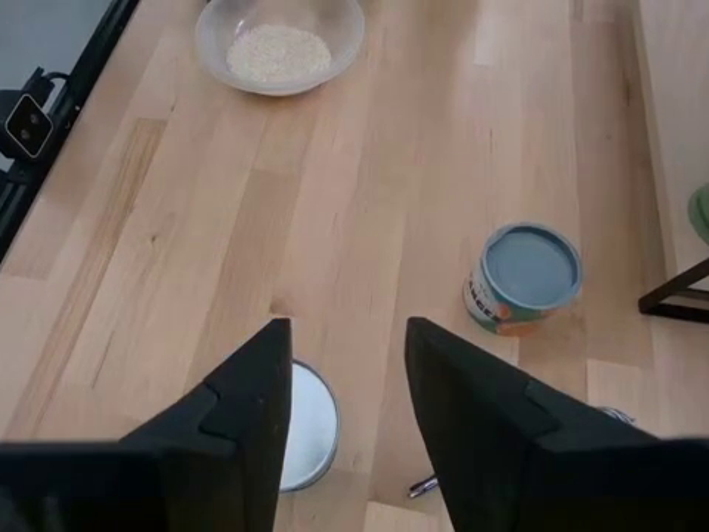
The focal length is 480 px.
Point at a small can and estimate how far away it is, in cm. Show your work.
Position in the image: (525, 280)
Endpoints: (478, 321), (562, 237)
Size in pixels = √((562 - 478)² + (321 - 237)²) = 119 px
Actual size ≈ 8.2 cm
Distance = focal length × actual size / size in pixels = 480 × 8.2 / 119 = 33.1 cm
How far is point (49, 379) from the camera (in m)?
0.36
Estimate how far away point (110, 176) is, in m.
0.44
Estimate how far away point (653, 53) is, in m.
0.41
